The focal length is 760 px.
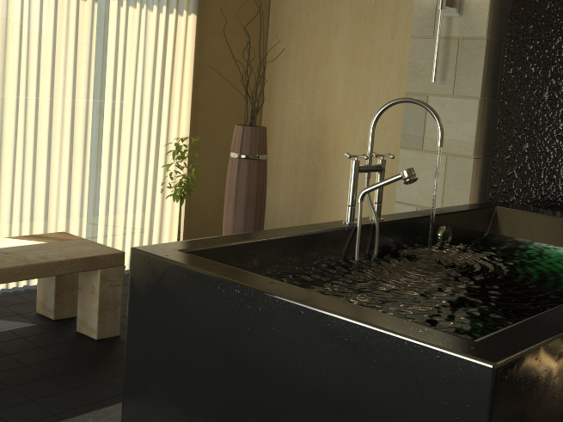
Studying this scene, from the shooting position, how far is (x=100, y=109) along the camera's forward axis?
4.36m

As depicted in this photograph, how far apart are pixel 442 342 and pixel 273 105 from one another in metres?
4.01

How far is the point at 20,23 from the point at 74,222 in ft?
3.72

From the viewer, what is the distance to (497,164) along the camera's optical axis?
391 cm

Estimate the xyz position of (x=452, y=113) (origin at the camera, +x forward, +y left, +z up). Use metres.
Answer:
(4.05, -0.91, 0.52)

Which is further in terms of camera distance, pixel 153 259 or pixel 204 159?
pixel 204 159

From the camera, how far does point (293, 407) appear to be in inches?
67.1

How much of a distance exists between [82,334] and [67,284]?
30cm

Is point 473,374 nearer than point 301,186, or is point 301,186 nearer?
point 473,374

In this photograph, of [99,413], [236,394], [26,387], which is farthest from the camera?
[26,387]

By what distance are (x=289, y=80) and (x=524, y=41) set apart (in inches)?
73.5

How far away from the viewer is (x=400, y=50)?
4607 millimetres

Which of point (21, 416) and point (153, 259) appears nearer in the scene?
point (153, 259)

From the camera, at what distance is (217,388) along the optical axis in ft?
6.13

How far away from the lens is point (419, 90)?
417 centimetres

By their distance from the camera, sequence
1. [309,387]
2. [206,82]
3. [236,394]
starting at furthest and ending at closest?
[206,82]
[236,394]
[309,387]

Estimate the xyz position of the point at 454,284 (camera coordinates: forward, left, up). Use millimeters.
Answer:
(2436, -550, -232)

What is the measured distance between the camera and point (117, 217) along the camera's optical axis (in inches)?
180

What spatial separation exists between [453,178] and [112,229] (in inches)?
79.7

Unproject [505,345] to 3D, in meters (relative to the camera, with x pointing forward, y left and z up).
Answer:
(1.48, -0.43, -0.26)

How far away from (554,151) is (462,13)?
34.6 inches

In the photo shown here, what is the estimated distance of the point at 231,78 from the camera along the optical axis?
515cm

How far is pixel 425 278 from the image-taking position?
8.15 ft
